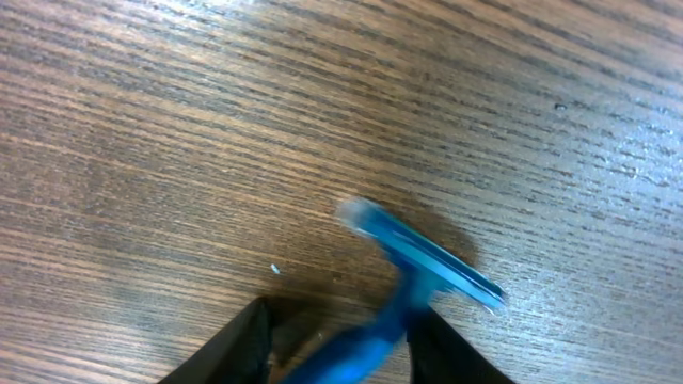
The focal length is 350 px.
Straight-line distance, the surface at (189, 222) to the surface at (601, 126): 9.5cm.
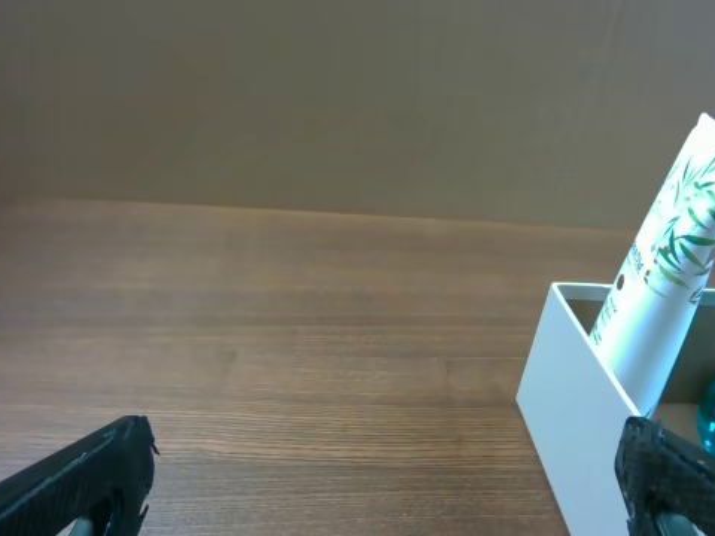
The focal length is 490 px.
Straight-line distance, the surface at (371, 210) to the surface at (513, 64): 23.8cm.
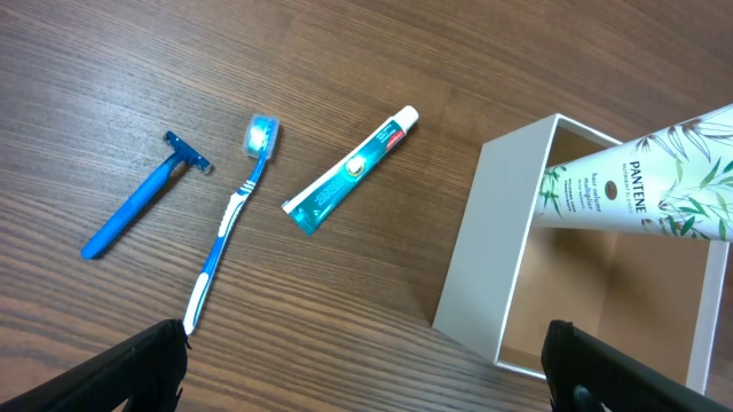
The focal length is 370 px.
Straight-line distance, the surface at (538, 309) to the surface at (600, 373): 32.7cm.
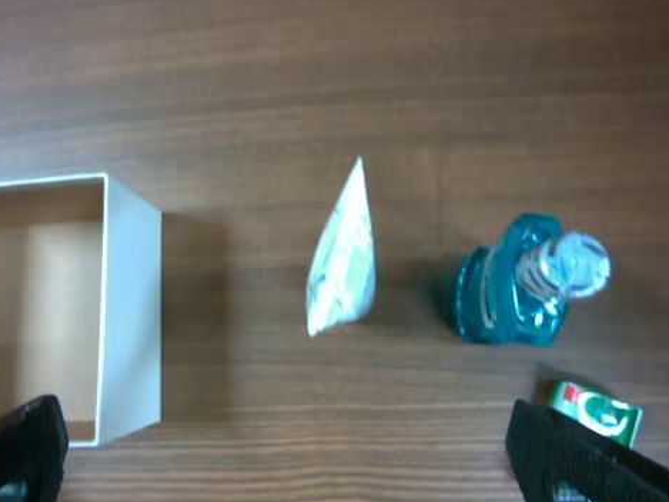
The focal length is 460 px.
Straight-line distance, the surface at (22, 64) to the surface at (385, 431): 50.4cm.
